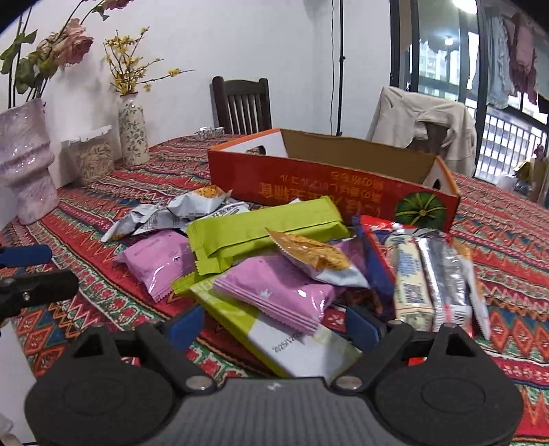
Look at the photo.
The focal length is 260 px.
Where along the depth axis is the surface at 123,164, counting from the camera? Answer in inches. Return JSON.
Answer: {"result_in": 23.3}
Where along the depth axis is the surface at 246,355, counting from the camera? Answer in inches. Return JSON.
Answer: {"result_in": 6.3}
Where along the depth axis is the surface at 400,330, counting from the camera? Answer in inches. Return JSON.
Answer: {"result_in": 3.2}
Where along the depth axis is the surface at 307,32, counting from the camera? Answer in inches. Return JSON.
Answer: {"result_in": 53.3}
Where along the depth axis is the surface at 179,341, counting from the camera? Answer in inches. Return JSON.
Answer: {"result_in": 4.2}
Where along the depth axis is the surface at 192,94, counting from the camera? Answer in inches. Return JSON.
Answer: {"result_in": 31.2}
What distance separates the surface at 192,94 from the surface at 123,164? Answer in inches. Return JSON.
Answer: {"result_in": 16.2}
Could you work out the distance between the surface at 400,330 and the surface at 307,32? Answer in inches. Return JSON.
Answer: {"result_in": 80.9}
